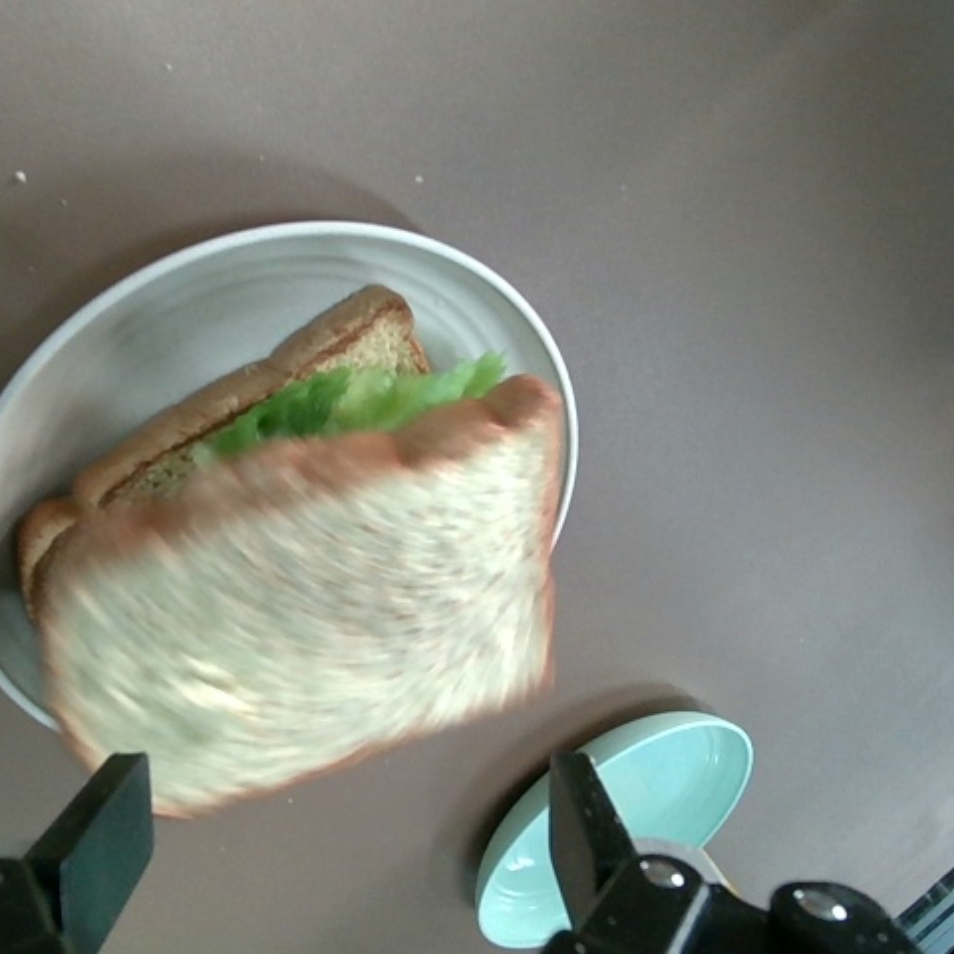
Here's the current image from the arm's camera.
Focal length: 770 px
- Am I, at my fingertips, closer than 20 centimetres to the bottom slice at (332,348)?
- Yes.
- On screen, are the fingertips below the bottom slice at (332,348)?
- Yes.
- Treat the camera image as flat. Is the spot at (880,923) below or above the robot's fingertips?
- Below.
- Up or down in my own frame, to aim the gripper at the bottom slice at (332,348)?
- Up.
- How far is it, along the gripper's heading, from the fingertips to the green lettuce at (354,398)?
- 2.6 inches.
